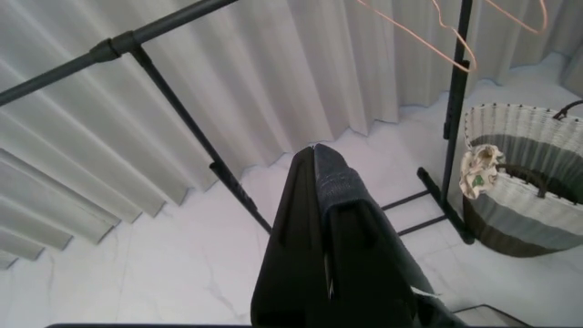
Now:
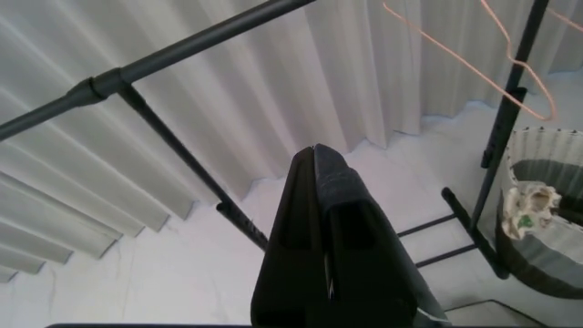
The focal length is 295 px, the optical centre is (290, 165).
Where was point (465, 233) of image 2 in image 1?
[437, 206]
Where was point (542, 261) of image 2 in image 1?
[497, 220]
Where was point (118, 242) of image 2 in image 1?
[116, 228]
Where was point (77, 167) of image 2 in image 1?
[80, 150]
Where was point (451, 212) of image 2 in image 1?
[425, 189]
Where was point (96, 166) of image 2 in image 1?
[97, 150]
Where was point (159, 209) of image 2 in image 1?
[156, 194]
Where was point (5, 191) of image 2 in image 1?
[10, 174]
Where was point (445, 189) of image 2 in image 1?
[420, 169]
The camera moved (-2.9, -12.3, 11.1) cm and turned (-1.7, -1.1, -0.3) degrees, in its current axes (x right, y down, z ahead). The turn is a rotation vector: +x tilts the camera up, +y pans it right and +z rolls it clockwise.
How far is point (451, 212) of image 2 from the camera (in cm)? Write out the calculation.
Match in image 1: (425, 189)
Lens distortion: small
Corrected for the turn = (425, 189) rotated by (1.7, 1.1, 0.3) degrees = (432, 181)
Shift in y = 181 − 212 = -31 px
Pixels from centre = 181 − 165 = 16 px
Depth = (focal length × move down − pixels from centre × move ahead) ÷ shift = (295 × (-12.3) − 16 × 11.1) ÷ (-31) = (-3628.5 − 177.6) ÷ (-31) = -3806.1 ÷ (-31) = 122.8 cm
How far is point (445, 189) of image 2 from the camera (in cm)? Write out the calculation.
Match in image 1: (420, 169)
Lens distortion: small
Corrected for the turn = (420, 169) rotated by (1.7, 1.1, 0.3) degrees = (427, 161)
Shift in y = 161 − 189 = -28 px
Pixels from centre = 161 − 165 = -4 px
Depth = (focal length × move down − pixels from centre × move ahead) ÷ shift = (295 × (-12.3) − (-4) × 11.1) ÷ (-28) = (-3628.5 − (-44.4)) ÷ (-28) = -3584.1 ÷ (-28) = 128.0 cm
